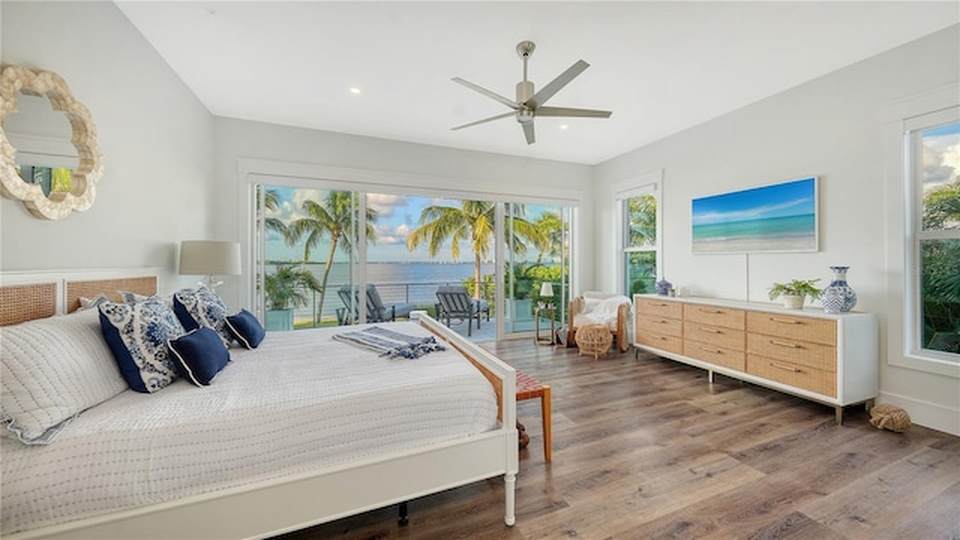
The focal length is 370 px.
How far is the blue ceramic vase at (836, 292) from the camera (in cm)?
277.9
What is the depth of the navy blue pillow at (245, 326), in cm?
236.9
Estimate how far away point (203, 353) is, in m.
1.634
